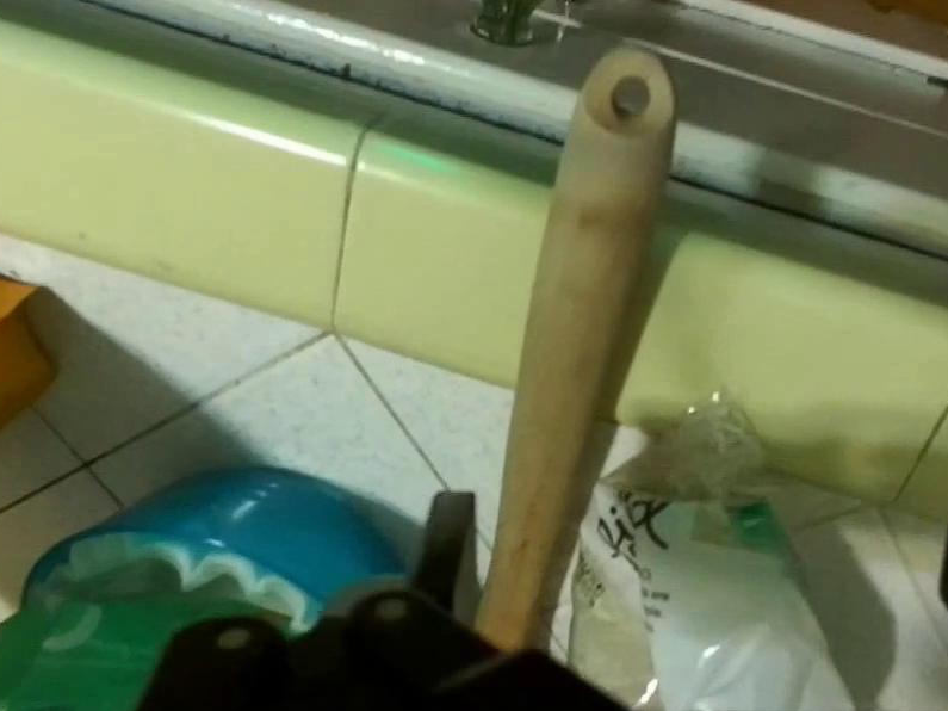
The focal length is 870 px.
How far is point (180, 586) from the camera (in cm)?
22.6
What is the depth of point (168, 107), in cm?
20.6
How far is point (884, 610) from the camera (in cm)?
25.4
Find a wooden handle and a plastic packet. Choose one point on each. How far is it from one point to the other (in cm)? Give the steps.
Wooden handle: pixel (618, 150), depth ≈ 17.4 cm
Plastic packet: pixel (693, 628), depth ≈ 20.0 cm
Offset in the image plane ≈ 10.3 cm
Depth offset = 20.0 − 17.4 = 2.6 cm
Total distance = √(offset in the image plane² + depth offset²) = √(10.3² + 2.6²) = 10.6 cm
